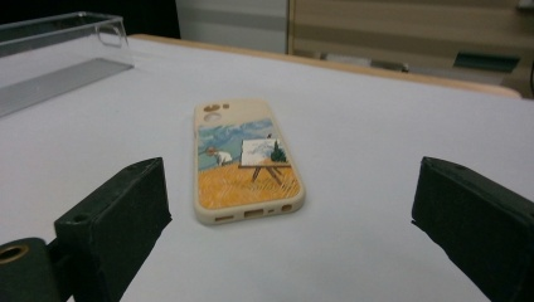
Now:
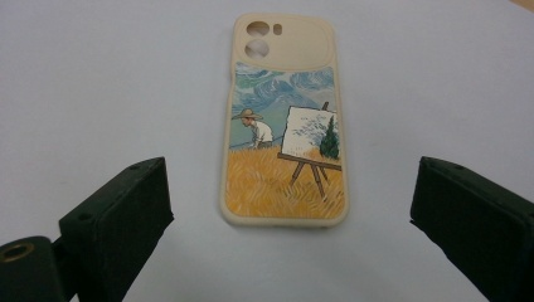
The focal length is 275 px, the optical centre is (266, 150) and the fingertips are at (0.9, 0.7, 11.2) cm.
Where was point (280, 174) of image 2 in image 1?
[242, 177]
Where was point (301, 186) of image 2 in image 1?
[261, 181]
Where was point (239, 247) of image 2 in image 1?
[217, 240]
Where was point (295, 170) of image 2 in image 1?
[254, 173]
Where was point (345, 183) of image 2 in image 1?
[296, 174]
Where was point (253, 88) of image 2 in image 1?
[213, 136]
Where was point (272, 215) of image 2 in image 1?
[241, 203]
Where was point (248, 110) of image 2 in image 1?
[211, 147]
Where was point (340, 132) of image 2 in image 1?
[285, 148]
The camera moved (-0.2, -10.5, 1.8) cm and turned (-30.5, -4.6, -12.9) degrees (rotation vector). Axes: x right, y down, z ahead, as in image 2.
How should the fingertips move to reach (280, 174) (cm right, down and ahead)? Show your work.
In image 1: (242, 177)
Lens distortion: small
With the camera's turn undone = (242, 177) rotated by (30.5, 4.6, 12.9) degrees = (275, 20)
Parallax in y = 20 - 174 = -154 px
Pixels from centre = 20 - 150 = -130 px
Depth = (focal length * move down - pixels from centre * move ahead) / parallax = (275 * (-10.5) - (-130) * 1.8) / (-154) = (-2887.5 - (-234)) / (-154) = -2653.5 / (-154) = 17.2 cm
Right of the camera = (x - centre x) * depth / focal length = (280 - 266) * 17.2 / 275 = 0.9 cm
Down from the camera = (y - centre y) * depth / focal length = (174 - 150) * 17.2 / 275 = 1.5 cm
Offset = (right, down, depth) - fingertips = (0.9, 1.5, 17.2) - (0.9, 0.7, 11.2) = (0.0, 0.8, 6.0) cm
Between the fingers? no
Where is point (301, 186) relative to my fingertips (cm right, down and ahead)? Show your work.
In image 1: (261, 181)
Lens distortion: small
With the camera's turn undone = (261, 181) rotated by (30.5, 4.6, 12.9) degrees = (294, 29)
Parallax in y = 29 - 186 = -157 px
Pixels from centre = 29 - 150 = -121 px
Depth = (focal length * move down - pixels from centre * move ahead) / parallax = (275 * (-10.5) - (-121) * 1.8) / (-157) = (-2887.5 - (-217.8)) / (-157) = -2669.7 / (-157) = 17.0 cm
Right of the camera = (x - centre x) * depth / focal length = (301 - 266) * 17.0 / 275 = 2.2 cm
Down from the camera = (y - centre y) * depth / focal length = (186 - 150) * 17.0 / 275 = 2.2 cm
Offset = (right, down, depth) - fingertips = (2.2, 2.2, 17.0) - (0.9, 0.7, 11.2) = (1.3, 1.5, 5.8) cm
Between the fingers? no
